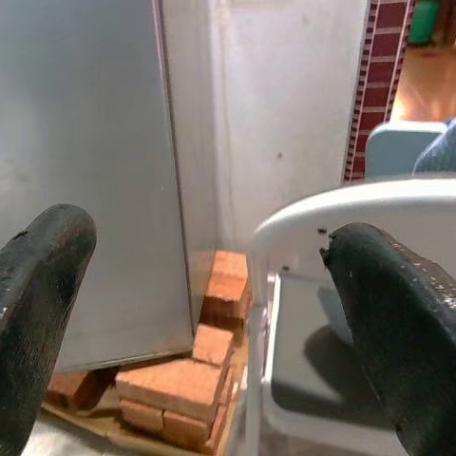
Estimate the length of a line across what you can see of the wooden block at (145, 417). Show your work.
Actual size ≈ 9.2 cm
Opposite edges: (122, 411), (163, 423)
Size in pixels = √((163 - 122)² + (423 - 411)²) = 43 px
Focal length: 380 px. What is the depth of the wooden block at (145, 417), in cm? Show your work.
Distance = focal length · actual size / size in pixels = 380 · 9.2 / 43 = 81.3 cm
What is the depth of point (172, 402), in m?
0.738
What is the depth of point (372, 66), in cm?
75.0
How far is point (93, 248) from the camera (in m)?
0.105
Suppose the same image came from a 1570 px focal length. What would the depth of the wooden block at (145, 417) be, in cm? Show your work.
Distance = focal length · actual size / size in pixels = 1570 · 9.2 / 43 = 335.9 cm
